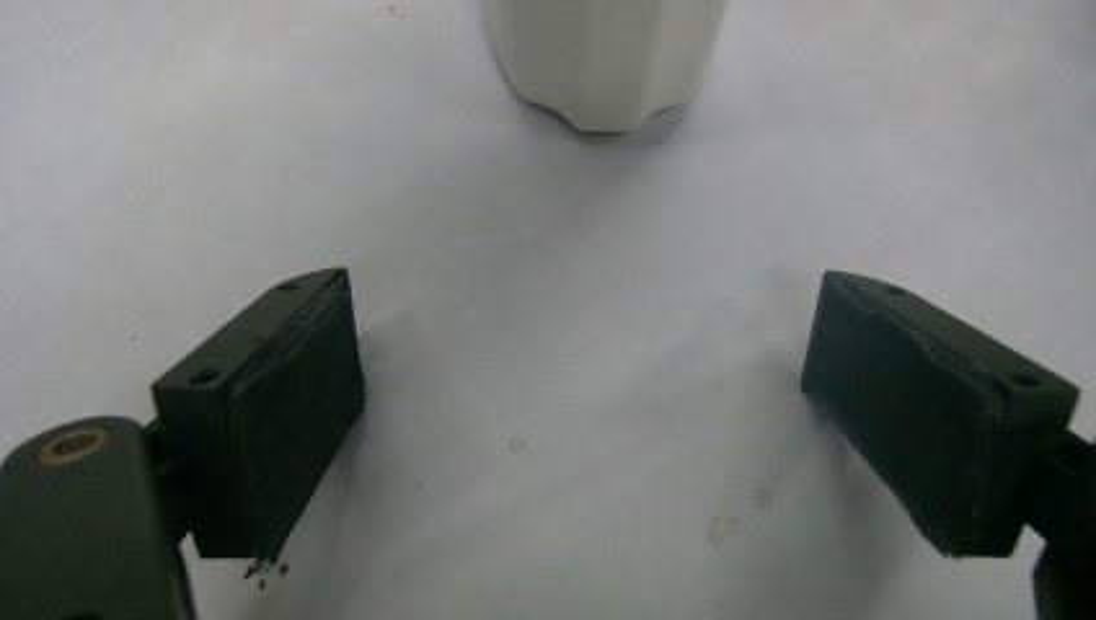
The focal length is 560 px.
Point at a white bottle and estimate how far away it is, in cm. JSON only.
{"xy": [603, 58], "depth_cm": 11.0}
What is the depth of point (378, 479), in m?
0.096
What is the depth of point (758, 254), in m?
0.115
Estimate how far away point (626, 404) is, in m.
0.102
